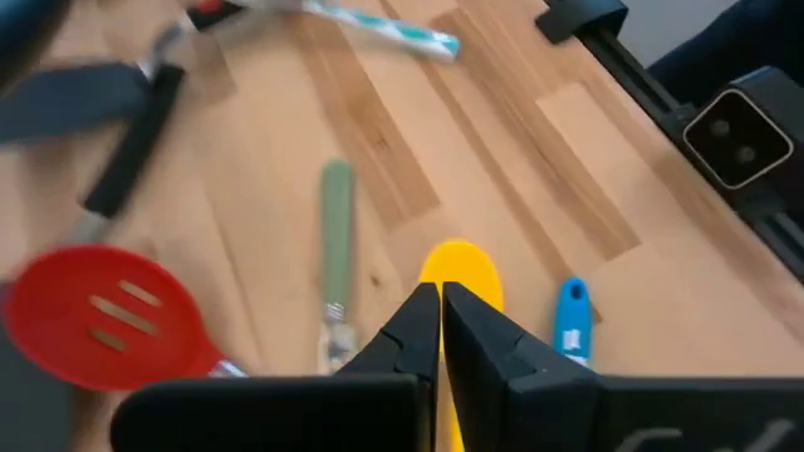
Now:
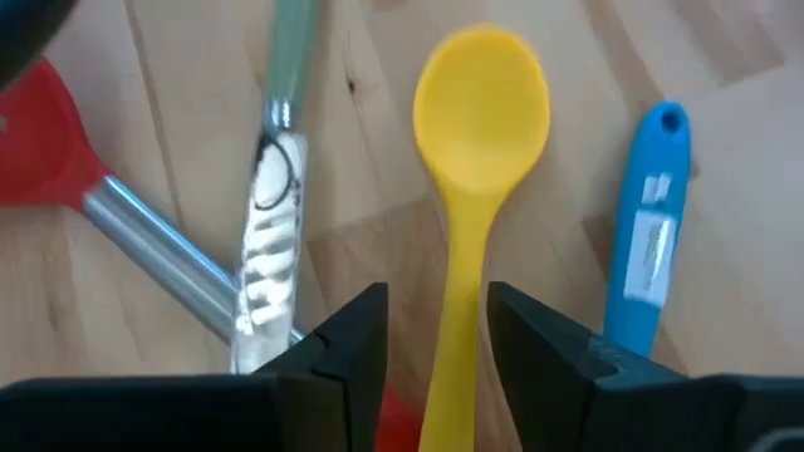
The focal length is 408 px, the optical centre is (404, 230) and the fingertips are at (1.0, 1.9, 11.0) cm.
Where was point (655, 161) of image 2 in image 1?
[569, 319]
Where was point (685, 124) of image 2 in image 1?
[585, 293]
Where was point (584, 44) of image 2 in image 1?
[520, 243]
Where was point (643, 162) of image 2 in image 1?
[563, 320]
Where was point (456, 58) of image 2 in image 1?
[442, 258]
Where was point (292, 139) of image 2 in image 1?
[344, 328]
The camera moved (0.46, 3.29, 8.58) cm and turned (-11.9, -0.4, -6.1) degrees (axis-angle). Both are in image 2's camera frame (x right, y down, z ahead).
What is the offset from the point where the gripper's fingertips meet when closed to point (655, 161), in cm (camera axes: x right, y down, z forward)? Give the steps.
Match in image 1: (569, 319)
Lens distortion: small
With the camera's turn undone = (569, 319) rotated by (11.9, 0.4, 6.1) degrees = (562, 250)
Parallax in x = 562 - 655 = -93 px
Pixels from centre = 562 - 404 = 158 px
Depth = (focal length * move right - pixels from centre * move ahead) / parallax = (408 * 0.46 - 158 * 8.58) / (-93) = (187.68 - 1355.64) / (-93) = -1167.96 / (-93) = 12.6 cm
Right of the camera = (x - centre x) * depth / focal length = (655 - 404) * 12.6 / 408 = 7.8 cm
Down from the camera = (y - centre y) * depth / focal length = (161 - 230) * 12.6 / 408 = -2.1 cm
Offset = (right, down, depth) - fingertips = (7.8, -2.1, 12.6) - (1.0, 1.9, 11.0) = (6.8, -4.0, 1.6) cm
Is that point where the fingertips would close? no
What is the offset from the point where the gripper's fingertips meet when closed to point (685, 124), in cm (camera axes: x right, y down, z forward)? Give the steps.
Match in image 1: (585, 293)
Lens distortion: small
With the camera's turn undone = (585, 293) rotated by (11.9, 0.4, 6.1) degrees = (583, 227)
Parallax in y = 227 - 124 = 103 px
Pixels from centre = 227 - 230 = -3 px
Depth = (focal length * move down - pixels from centre * move ahead) / parallax = (408 * 3.29 - (-3) * 8.58) / 103 = (1342.32 - (-25.74)) / 103 = 1368.06 / 103 = 13.3 cm
Right of the camera = (x - centre x) * depth / focal length = (685 - 404) * 13.3 / 408 = 9.2 cm
Down from the camera = (y - centre y) * depth / focal length = (124 - 230) * 13.3 / 408 = -3.5 cm
Offset = (right, down, depth) - fingertips = (9.2, -3.5, 13.3) - (1.0, 1.9, 11.0) = (8.2, -5.4, 2.3) cm
Is that point where the fingertips would close? no
